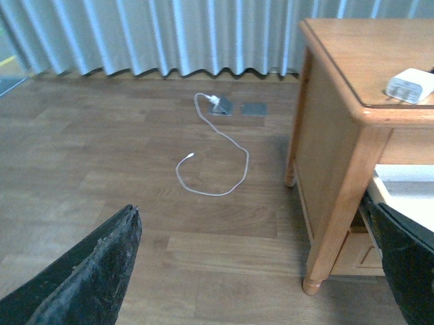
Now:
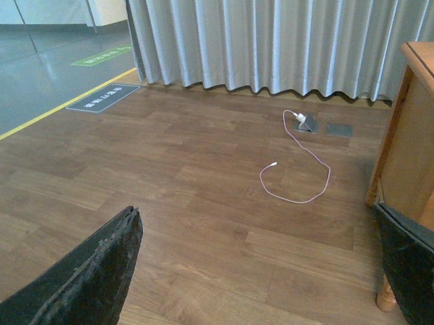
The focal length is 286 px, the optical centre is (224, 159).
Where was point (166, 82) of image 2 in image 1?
[58, 71]
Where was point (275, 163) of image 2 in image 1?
[192, 153]
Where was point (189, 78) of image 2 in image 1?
[85, 64]
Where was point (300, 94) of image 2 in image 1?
[212, 74]
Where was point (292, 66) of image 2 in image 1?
[199, 44]
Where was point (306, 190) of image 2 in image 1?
[226, 179]
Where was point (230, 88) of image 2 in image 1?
[136, 72]
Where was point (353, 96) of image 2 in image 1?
[264, 72]
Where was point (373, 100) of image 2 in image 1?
[283, 74]
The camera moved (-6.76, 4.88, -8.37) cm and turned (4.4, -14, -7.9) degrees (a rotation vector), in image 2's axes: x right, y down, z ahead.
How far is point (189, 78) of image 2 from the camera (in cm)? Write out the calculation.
Match in image 1: (85, 64)
Lens distortion: small
Corrected for the turn = (85, 64) rotated by (-4.4, 14, 7.9) degrees = (177, 82)
Parallax in x = 177 − 189 = -12 px
Pixels from centre = 177 − 224 = -47 px
Depth = (focal length × move right − pixels from centre × move ahead) ÷ parallax = (286 × (-6.76) − (-47) × (-8.37)) ÷ (-12) = (-1933.36 − 393.39) ÷ (-12) = -2326.75 ÷ (-12) = 193.9 cm
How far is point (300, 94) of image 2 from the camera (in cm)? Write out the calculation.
Match in image 1: (212, 74)
Lens distortion: small
Corrected for the turn = (212, 74) rotated by (-4.4, 14, 7.9) degrees = (293, 100)
Parallax in x = 293 − 300 = -7 px, too small to triangulate
Depth ≈ 179.7 cm
